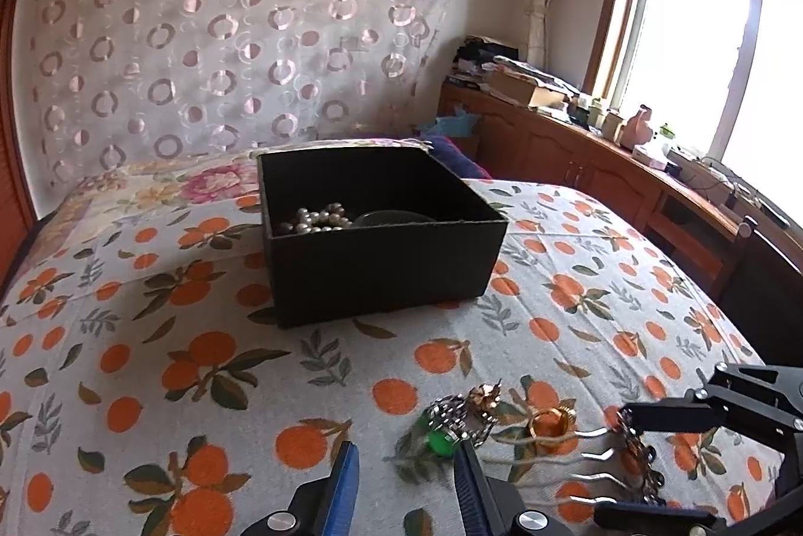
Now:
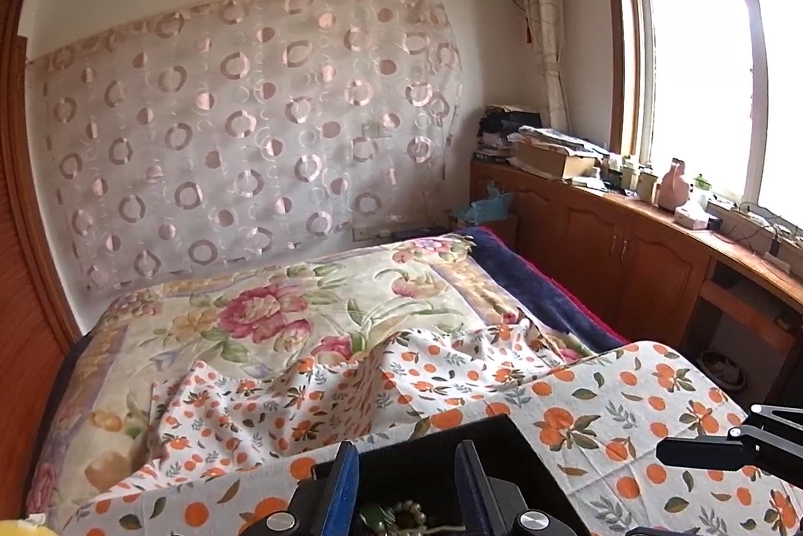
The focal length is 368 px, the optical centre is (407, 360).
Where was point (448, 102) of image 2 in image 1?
[429, 26]
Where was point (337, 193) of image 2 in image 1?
[307, 98]
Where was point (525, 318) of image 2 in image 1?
hidden
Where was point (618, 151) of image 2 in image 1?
[589, 92]
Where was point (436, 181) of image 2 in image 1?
[405, 97]
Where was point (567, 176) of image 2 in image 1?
[533, 104]
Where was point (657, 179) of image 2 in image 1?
[622, 121]
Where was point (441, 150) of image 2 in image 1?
[414, 69]
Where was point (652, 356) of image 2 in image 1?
[573, 195]
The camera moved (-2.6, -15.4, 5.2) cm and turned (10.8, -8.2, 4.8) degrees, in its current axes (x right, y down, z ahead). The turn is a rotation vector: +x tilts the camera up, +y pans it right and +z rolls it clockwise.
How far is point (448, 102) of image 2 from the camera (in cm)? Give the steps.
Match in image 1: (429, 26)
Lens distortion: too large to triangulate
Depth: about 169.3 cm
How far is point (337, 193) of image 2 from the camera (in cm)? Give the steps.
Match in image 1: (307, 98)
Lens distortion: too large to triangulate
Depth: about 181.8 cm
